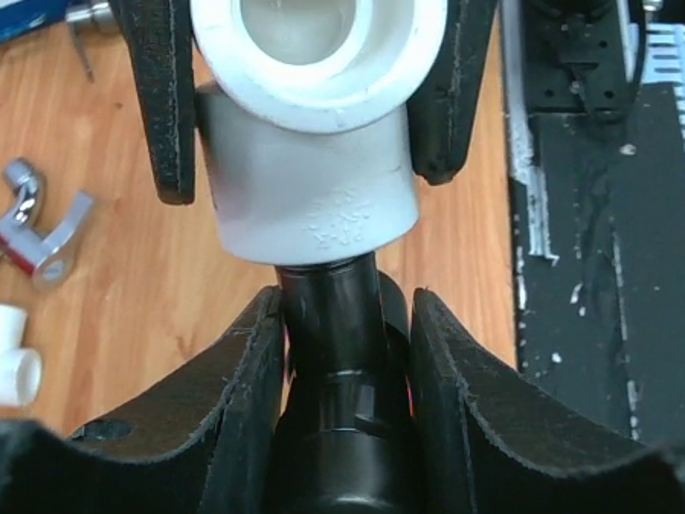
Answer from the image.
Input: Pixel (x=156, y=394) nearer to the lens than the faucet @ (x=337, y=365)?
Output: Yes.
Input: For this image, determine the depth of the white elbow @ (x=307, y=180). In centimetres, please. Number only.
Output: 10.6
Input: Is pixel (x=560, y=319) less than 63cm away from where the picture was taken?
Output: Yes.
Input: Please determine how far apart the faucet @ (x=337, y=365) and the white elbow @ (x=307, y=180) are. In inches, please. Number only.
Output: 1.4
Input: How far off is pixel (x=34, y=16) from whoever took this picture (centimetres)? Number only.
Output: 46.8
